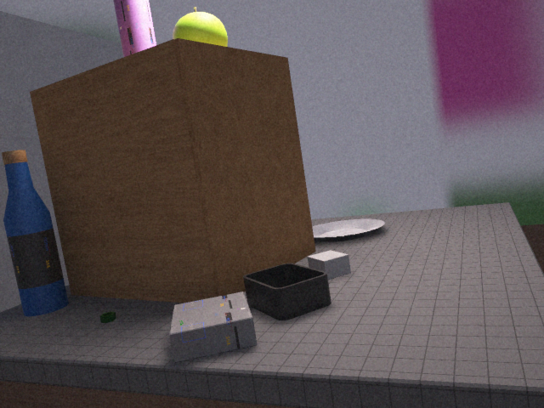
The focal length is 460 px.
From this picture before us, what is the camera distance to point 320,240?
2.789 feet

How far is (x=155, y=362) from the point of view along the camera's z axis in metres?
0.428

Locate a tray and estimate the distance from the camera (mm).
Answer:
(290, 296), 485 mm

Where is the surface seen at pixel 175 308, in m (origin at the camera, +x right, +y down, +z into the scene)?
(-0.102, 0.111, 0.489)

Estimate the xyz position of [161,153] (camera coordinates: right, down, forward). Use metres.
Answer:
(-0.137, -0.063, 0.576)

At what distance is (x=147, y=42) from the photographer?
28.17 inches

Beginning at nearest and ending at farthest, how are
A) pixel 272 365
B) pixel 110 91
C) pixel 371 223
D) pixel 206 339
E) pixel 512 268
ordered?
pixel 272 365, pixel 206 339, pixel 512 268, pixel 110 91, pixel 371 223

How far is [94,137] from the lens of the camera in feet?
2.099

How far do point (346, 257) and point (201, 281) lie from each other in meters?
0.192

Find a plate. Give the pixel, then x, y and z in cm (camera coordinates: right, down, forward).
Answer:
(345, 229), at (14.4, 5.1, 90.9)

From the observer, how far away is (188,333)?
1.377 feet

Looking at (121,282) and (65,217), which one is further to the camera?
(65,217)

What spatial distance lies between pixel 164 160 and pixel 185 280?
0.154 meters

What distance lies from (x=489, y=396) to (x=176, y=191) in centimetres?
40.1

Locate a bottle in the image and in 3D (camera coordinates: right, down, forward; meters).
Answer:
(31, 241), at (-0.331, 0.052, 0.639)

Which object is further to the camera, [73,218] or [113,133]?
[73,218]

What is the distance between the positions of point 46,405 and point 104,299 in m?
2.096

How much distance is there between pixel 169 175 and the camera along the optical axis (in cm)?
57.6

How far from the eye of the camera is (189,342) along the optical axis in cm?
42.0

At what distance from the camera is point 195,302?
0.502m

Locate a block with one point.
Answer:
(331,263)
